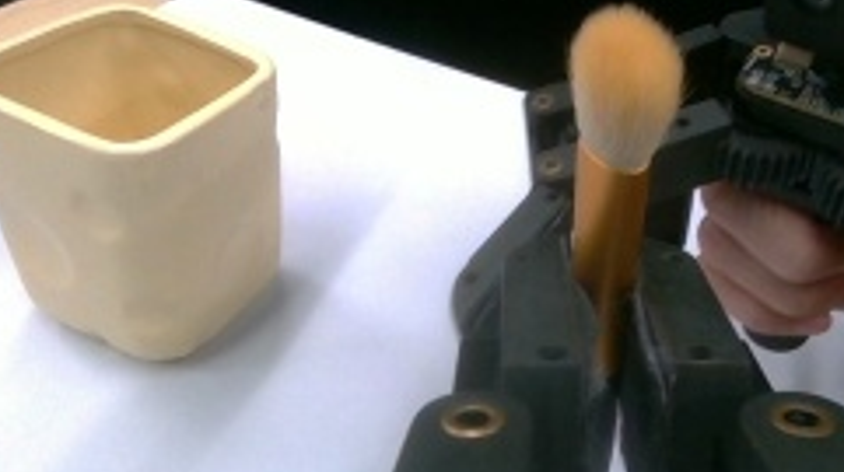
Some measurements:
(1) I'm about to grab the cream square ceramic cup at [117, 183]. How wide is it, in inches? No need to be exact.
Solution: Somewhere near 4 inches.
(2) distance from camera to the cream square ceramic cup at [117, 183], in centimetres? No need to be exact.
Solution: Roughly 24 centimetres.
